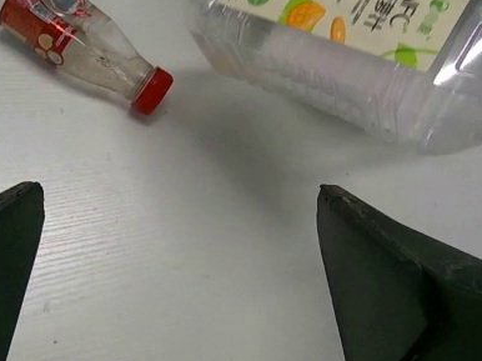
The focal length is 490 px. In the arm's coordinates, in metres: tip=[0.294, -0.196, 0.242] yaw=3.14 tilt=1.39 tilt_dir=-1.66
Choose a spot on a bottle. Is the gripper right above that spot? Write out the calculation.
Bottle: at (417, 60)
Going straight down, the gripper lands at: (45, 305)
Offset right in the image ≈ 0.139 m
Offset up in the image ≈ 0.102 m
Image right, in the arm's axes = (cos(yaw), sin(yaw)) = (cos(3.14), sin(3.14)) = (-1.000, 0.002)
Image up, in the arm's axes = (-sin(yaw), cos(yaw)) = (-0.002, -1.000)
Move = offset right · image right + offset up · image up = 0.139 · (-1.000, 0.002) + 0.102 · (-0.002, -1.000) = (-0.139, -0.102) m
Goal = tip + move = (0.294, -0.196) + (-0.139, -0.102) = (0.155, -0.298) m
Length of the move = √((-0.139)² + (-0.102)²) = 0.172 m
Lined up (within 0.02 m)? 0.172 ≥ 0.02, so no
